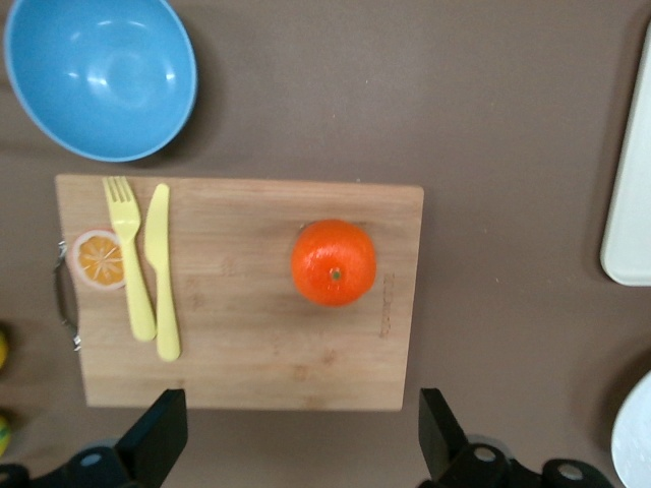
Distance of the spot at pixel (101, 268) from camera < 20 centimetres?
no
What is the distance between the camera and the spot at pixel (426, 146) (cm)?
36.5 centimetres
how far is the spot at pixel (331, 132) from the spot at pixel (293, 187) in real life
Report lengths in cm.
6.1 centimetres
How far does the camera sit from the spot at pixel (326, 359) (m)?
0.400 metres
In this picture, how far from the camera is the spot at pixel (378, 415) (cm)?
43.5 centimetres
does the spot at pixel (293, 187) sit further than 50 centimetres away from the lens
no
